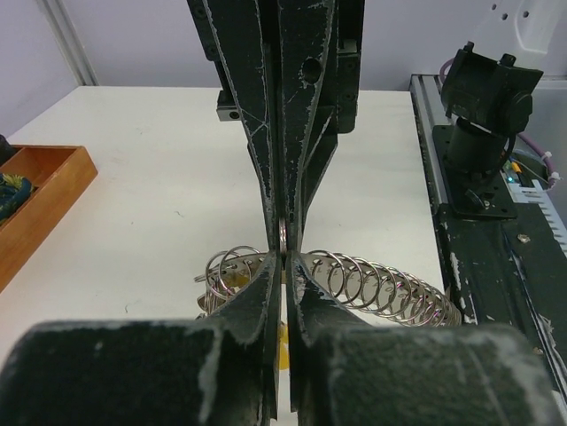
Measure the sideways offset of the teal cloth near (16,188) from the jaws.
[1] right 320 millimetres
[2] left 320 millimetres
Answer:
2
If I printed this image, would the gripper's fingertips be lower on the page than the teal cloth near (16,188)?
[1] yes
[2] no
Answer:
1
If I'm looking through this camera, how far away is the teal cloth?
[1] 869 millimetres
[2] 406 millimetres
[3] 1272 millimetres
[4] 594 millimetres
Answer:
2
